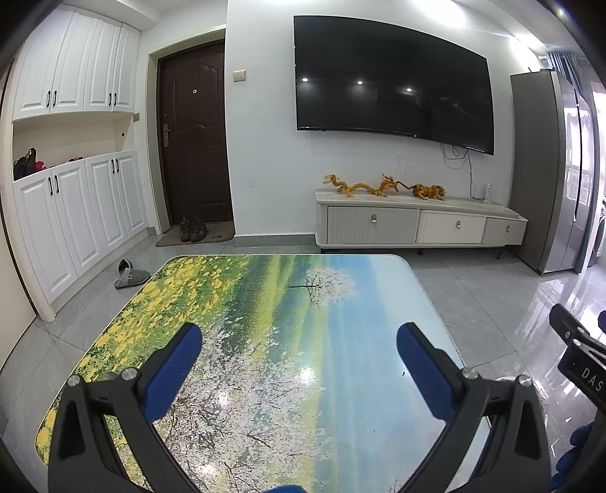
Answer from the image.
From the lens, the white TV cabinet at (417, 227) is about 1.32 m away.
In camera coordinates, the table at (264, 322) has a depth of 0.34 m.
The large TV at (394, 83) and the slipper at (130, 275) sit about 2.13 m from each other.
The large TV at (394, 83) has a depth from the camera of 1.11 m.
